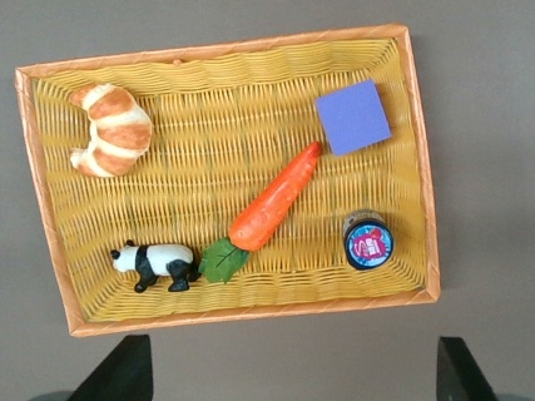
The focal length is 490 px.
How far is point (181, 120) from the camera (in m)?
0.542
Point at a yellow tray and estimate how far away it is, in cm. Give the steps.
Pixel: (229, 107)
Endpoints: (40, 205), (427, 160)
Size in pixels = sqrt((427 - 40)^2 + (205 - 160)^2) = 390 px
Real size: about 39.6 cm
Depth = focal length * real size / size in pixels = 490 * 39.6 / 390 = 49.8 cm
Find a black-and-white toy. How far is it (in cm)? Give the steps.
Pixel: (158, 261)
Endpoints: (114, 266), (197, 264)
Size in pixels = sqrt((197 - 114)^2 + (266 - 264)^2) = 83 px
Real size: about 9.0 cm
Depth = focal length * real size / size in pixels = 490 * 9.0 / 83 = 53.1 cm
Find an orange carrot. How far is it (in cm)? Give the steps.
Pixel: (258, 221)
Endpoints: (236, 246), (317, 161)
Size in pixels = sqrt((317 - 236)^2 + (246 - 161)^2) = 117 px
Real size: about 12.6 cm
Depth = focal length * real size / size in pixels = 490 * 12.6 / 117 = 52.8 cm
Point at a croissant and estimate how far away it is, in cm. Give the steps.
Pixel: (118, 120)
Endpoints: (110, 84), (112, 175)
Size in pixels = sqrt((112 - 110)^2 + (175 - 84)^2) = 91 px
Real size: about 9.5 cm
Depth = focal length * real size / size in pixels = 490 * 9.5 / 91 = 51.2 cm
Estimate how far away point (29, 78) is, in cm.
48.6
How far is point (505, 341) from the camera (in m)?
0.573
